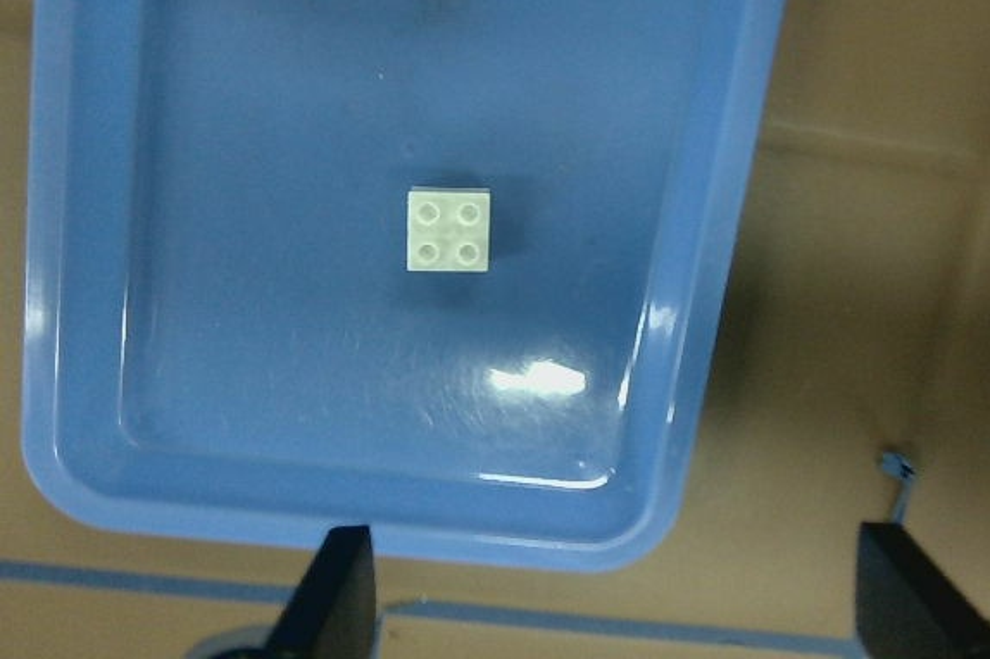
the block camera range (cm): 31.9
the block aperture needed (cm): 3.2
